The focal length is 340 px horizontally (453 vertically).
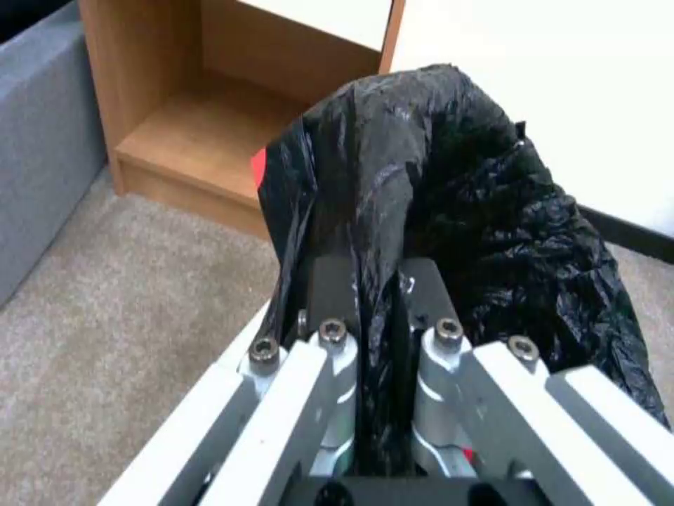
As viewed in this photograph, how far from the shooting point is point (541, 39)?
64.6 centimetres

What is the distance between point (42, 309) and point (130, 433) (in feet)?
0.59

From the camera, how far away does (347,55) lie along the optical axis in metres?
0.71

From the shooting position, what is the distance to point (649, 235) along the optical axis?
2.645 feet

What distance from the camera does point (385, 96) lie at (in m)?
0.13

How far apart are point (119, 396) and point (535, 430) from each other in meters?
0.45

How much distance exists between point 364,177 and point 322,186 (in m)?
0.03

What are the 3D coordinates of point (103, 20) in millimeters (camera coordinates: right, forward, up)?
(-311, 458, 232)

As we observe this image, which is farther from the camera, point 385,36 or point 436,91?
point 385,36

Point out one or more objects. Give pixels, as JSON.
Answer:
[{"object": "bag", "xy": [450, 204]}]

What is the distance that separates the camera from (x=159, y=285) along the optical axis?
0.49 m

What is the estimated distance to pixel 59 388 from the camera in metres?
0.38

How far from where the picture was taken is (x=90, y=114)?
525mm

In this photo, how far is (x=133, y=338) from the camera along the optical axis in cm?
43.5

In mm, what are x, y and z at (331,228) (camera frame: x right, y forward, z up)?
(-2, 130, 7)

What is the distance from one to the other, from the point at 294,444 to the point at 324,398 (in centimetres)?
1.5

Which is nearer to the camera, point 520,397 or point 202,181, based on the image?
point 520,397
